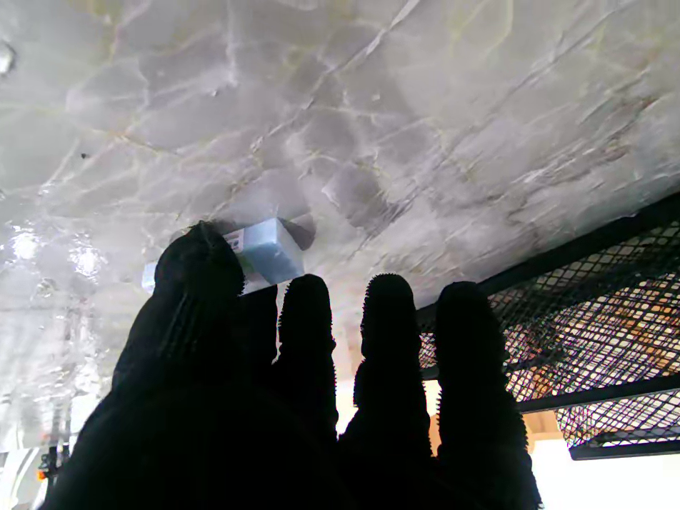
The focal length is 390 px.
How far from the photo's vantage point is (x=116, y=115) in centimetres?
7.3

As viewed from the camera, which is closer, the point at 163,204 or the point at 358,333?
the point at 163,204

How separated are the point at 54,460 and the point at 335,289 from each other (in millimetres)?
1141

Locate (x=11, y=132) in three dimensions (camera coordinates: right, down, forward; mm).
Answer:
(-64, -24, 70)

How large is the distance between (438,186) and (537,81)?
0.04 m

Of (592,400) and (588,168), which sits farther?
(592,400)

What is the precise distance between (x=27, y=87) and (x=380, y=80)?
0.213 ft

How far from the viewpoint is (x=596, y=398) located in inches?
7.12

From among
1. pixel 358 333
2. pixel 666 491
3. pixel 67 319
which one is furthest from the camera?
pixel 666 491

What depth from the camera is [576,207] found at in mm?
158

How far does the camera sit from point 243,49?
0.07m

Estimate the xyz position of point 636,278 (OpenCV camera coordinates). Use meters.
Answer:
(0.129, 0.011, 0.182)

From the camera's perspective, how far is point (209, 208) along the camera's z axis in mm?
108

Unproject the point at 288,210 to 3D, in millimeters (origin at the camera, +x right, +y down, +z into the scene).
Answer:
(-16, -13, 117)

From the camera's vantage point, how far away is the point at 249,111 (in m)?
0.08

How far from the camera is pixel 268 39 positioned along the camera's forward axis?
6.7cm

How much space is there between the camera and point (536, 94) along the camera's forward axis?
0.10 meters

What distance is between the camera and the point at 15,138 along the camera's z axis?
72 mm

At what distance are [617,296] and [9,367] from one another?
1.046 ft

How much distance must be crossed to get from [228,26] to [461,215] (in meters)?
0.10

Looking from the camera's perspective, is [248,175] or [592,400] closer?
[248,175]

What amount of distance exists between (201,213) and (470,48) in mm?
77

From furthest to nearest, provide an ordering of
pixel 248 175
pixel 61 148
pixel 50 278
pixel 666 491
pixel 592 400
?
pixel 666 491 > pixel 592 400 > pixel 50 278 > pixel 248 175 > pixel 61 148
